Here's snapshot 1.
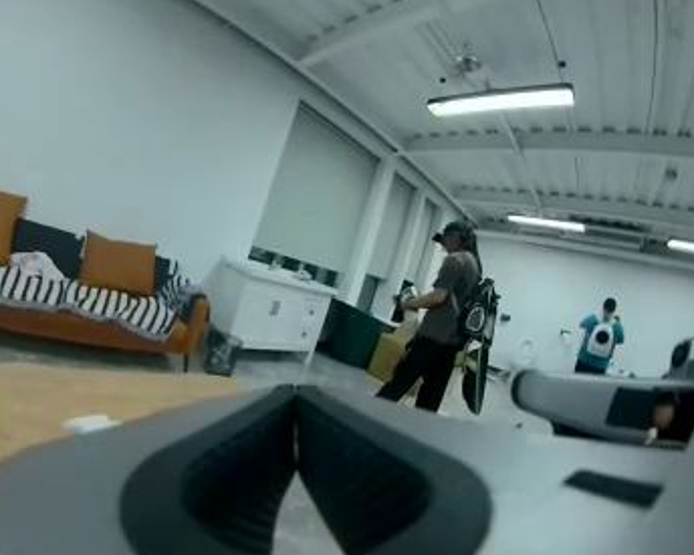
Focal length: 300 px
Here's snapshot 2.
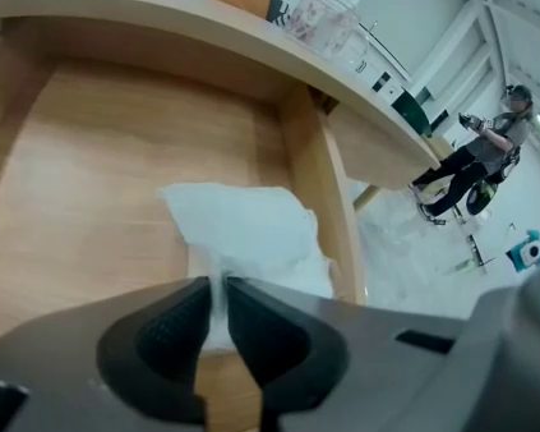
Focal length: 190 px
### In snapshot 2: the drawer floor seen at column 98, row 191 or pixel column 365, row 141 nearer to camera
drawer floor seen at column 98, row 191

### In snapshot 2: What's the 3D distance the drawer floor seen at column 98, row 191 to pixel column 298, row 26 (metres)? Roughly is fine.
0.3

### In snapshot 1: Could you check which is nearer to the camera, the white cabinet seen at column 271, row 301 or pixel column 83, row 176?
pixel column 83, row 176

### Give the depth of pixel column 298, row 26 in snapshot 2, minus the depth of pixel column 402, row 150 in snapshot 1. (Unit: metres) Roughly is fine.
-3.6

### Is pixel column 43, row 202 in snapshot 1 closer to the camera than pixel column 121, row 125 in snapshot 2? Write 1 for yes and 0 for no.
0

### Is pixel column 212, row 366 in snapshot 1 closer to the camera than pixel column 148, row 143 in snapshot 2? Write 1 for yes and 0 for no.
0

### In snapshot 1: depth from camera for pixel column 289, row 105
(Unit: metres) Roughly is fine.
2.6

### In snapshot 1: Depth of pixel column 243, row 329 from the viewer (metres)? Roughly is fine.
2.3

